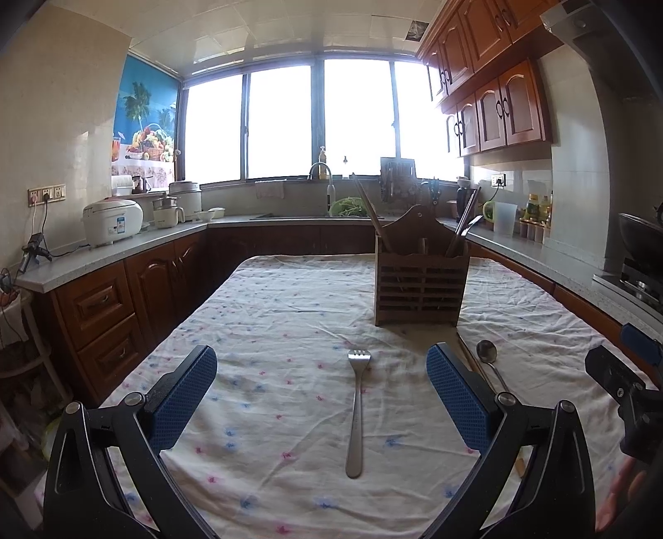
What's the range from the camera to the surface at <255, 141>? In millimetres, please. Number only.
2021
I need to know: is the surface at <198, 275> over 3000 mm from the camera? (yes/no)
no
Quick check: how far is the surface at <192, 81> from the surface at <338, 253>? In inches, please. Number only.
90.2
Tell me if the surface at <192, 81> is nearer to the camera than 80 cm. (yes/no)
no
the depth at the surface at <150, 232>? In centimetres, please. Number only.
122.6
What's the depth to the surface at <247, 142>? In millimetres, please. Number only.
2014
